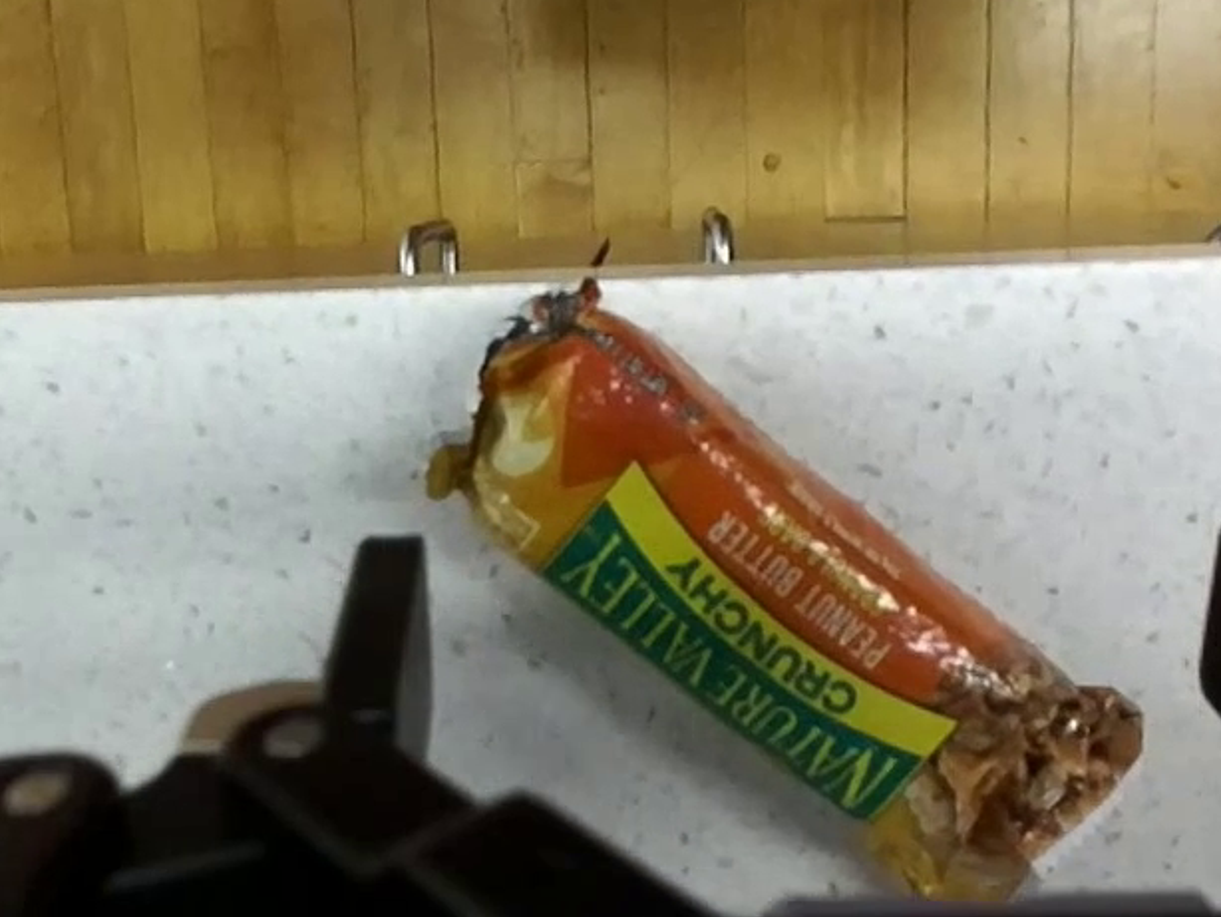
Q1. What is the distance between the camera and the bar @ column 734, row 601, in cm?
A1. ~23.2 cm

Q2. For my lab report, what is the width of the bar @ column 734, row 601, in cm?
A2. ~4.1 cm

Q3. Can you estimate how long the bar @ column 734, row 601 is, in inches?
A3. ~4.7 in

